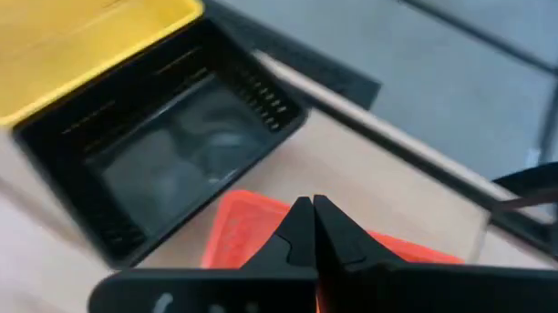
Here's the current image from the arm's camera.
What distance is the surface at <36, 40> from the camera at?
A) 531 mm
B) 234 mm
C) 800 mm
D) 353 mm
B) 234 mm
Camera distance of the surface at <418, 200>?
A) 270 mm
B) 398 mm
A) 270 mm
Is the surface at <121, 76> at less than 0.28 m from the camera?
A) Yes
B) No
A) Yes
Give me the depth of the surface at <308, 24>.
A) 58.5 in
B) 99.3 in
A) 58.5 in
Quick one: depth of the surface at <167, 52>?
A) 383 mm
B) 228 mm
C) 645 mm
B) 228 mm
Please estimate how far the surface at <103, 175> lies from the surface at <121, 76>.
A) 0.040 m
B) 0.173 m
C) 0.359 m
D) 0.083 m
D) 0.083 m
